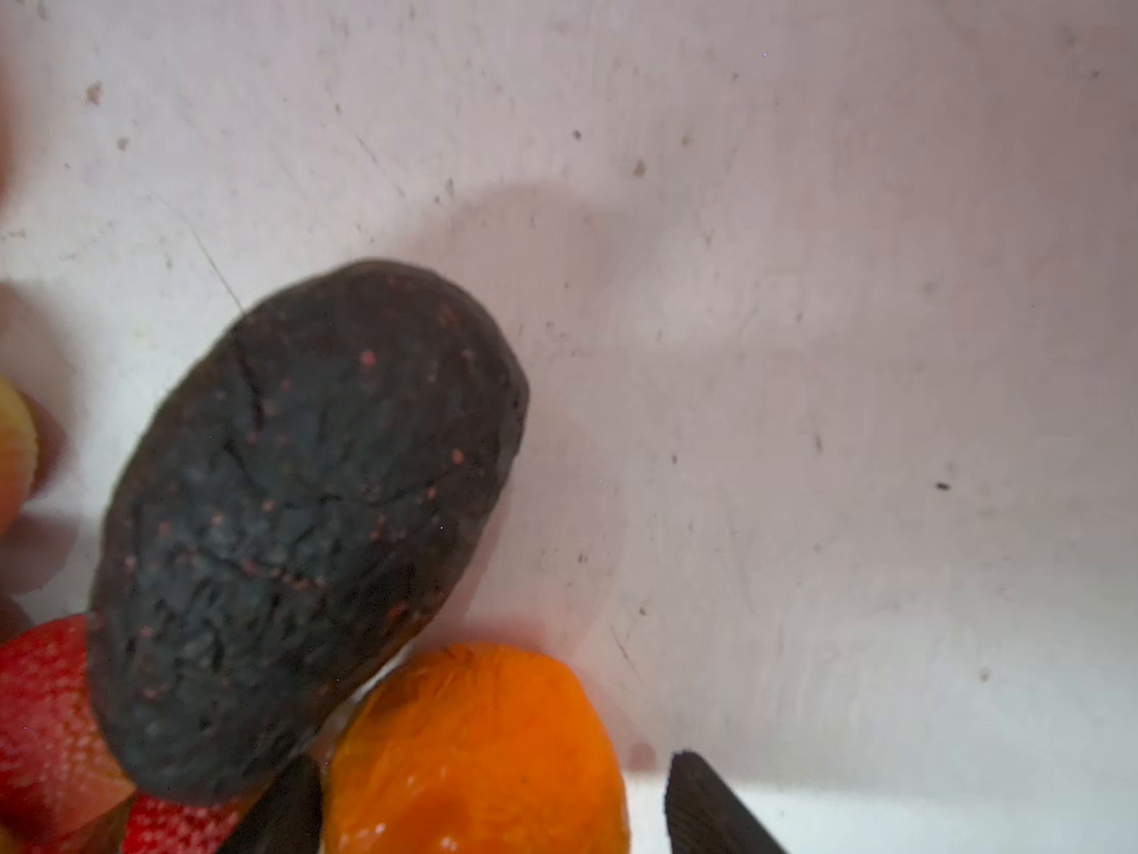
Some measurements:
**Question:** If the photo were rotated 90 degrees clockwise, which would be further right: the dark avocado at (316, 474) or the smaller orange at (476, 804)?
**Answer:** the dark avocado

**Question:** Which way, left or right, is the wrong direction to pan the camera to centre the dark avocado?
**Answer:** right

